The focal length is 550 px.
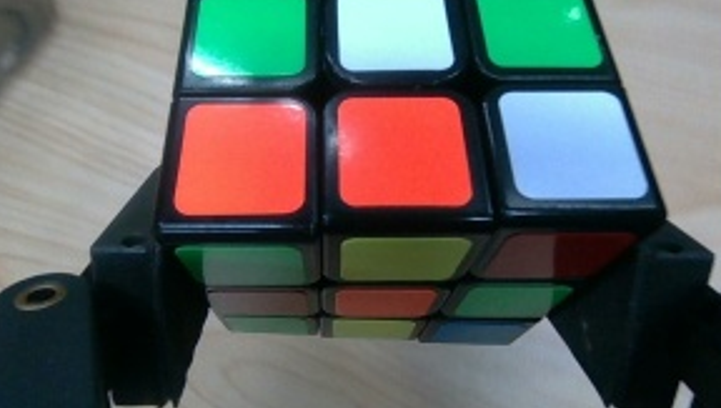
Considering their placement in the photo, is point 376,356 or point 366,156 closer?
point 366,156

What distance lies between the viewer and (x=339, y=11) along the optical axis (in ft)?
0.262

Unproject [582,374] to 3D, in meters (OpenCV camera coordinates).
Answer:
(0.067, 0.052, 0.175)

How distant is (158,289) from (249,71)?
0.105 ft

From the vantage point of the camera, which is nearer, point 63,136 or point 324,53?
point 324,53

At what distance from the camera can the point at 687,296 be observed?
0.240 feet

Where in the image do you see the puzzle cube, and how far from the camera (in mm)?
(411, 91), 75 mm

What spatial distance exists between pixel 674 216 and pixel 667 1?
12.4cm

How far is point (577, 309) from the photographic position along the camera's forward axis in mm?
90

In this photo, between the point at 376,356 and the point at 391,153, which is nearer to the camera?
the point at 391,153

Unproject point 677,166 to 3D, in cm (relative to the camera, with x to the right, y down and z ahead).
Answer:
(12.1, -1.5, 21.7)

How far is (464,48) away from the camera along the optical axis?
78 millimetres

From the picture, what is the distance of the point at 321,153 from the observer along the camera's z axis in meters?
0.070

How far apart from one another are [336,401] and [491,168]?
0.384ft

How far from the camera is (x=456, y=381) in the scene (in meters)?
0.172

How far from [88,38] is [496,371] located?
219 millimetres

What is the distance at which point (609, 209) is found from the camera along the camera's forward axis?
6.8 centimetres

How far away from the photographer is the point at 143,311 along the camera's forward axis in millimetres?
70
